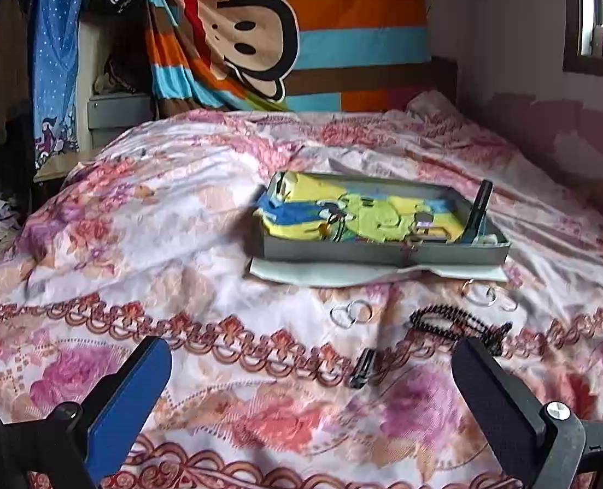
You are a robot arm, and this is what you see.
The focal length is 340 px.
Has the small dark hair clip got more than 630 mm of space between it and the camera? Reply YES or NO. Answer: NO
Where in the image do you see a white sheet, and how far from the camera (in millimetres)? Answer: (370,275), 404 mm
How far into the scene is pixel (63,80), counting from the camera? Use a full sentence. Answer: From the viewpoint of this photo, pixel (63,80) is 851 mm away.
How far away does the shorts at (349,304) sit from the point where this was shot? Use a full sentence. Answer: I can't see the shorts here.
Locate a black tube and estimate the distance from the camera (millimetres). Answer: (478,204), 424 mm
